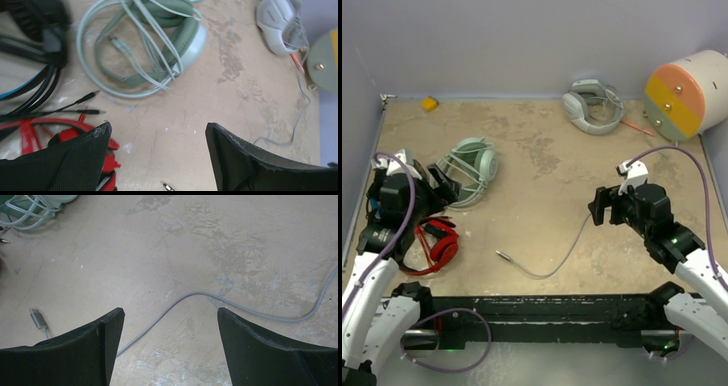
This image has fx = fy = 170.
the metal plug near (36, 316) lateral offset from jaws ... left by 25.8 cm
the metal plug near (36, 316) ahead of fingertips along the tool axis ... 8.9 cm
